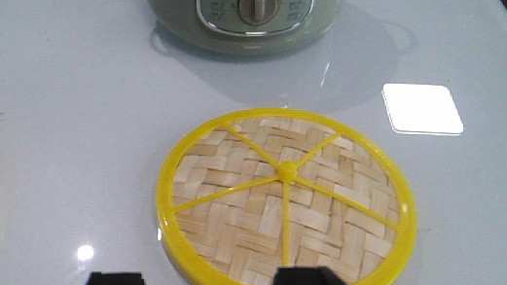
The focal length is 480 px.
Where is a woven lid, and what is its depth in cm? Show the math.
Position in the image: (266, 190)
Edge pixels: (163, 231), (408, 186)
Size in pixels = sqrt((408 - 163)**2 + (231 - 186)**2) = 249 px
True size ~ 21.5 cm
Depth = focal length * true size / size in pixels = 480 * 21.5 / 249 = 41.4 cm
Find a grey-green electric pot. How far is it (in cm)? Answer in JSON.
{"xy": [237, 3], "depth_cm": 48.1}
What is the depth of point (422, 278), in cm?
38.3
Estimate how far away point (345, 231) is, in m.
0.373
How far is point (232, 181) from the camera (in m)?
0.401
